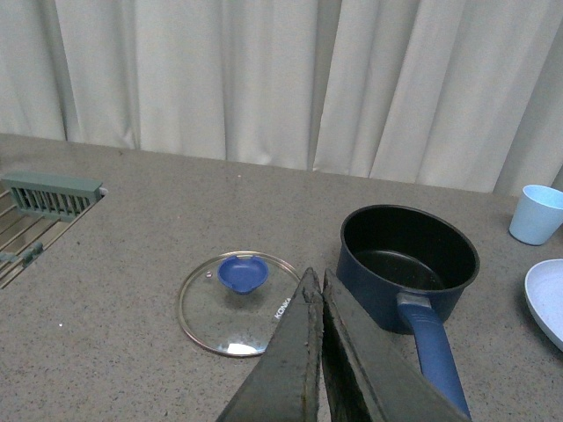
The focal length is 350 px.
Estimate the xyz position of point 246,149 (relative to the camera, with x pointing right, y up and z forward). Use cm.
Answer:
(-7.5, 14.6, 77.0)

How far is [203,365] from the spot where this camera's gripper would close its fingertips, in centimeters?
31.6

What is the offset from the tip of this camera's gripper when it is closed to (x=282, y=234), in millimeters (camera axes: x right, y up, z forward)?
(-7, -10, 472)

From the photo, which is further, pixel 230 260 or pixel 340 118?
pixel 340 118

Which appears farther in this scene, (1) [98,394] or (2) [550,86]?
(2) [550,86]

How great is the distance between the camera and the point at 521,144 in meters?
0.70

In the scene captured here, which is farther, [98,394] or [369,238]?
[369,238]

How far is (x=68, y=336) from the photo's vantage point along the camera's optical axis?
390 millimetres

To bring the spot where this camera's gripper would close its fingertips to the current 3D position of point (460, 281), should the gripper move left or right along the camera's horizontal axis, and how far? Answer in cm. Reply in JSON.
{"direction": "right", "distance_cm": 21.3}

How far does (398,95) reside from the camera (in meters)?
0.64

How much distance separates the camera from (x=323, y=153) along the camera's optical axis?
73.5cm

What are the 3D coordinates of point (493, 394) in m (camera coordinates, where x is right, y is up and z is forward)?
(0.223, -0.187, 0.365)

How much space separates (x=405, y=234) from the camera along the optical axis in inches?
20.35

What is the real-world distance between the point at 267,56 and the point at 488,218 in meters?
0.52

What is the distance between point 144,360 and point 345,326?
0.36m

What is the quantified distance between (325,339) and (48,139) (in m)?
0.96

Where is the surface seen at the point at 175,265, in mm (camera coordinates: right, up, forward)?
(-150, -69, 499)

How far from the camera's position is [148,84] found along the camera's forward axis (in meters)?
0.72

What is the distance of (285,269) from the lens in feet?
1.64

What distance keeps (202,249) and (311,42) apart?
1.343ft

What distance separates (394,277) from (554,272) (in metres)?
0.24

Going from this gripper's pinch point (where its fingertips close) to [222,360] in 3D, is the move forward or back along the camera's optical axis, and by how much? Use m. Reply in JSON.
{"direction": "forward", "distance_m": 0.275}

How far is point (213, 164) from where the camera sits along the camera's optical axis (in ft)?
2.52

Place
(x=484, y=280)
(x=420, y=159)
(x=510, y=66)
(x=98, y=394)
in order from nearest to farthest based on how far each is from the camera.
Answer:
(x=98, y=394), (x=484, y=280), (x=510, y=66), (x=420, y=159)

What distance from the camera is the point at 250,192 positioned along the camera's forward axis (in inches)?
26.66

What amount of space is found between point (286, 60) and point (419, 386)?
0.67 meters

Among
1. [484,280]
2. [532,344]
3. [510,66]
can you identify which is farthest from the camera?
[510,66]
